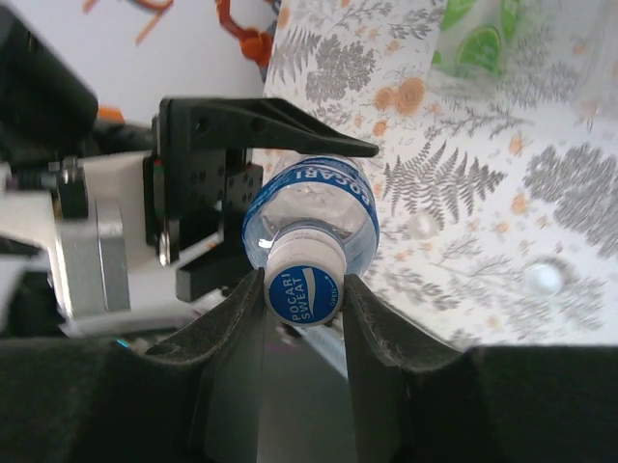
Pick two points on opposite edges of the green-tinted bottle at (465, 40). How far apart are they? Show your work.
Physical size ≈ 6.2 cm
Edge pixels: (441, 34), (504, 50)
Apparent size = √((504 - 441)² + (50 - 34)²) = 65 px
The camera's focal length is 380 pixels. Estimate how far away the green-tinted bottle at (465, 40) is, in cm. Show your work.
Distance from the camera = focal length × physical size / apparent size = 380 × 6.2 / 65 = 36.2 cm
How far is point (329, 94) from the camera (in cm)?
59.0
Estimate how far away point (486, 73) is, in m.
0.37
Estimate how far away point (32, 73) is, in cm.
18.5
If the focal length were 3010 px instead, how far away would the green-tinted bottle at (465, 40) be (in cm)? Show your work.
Distance from the camera = focal length × physical size / apparent size = 3010 × 6.2 / 65 = 287.1 cm
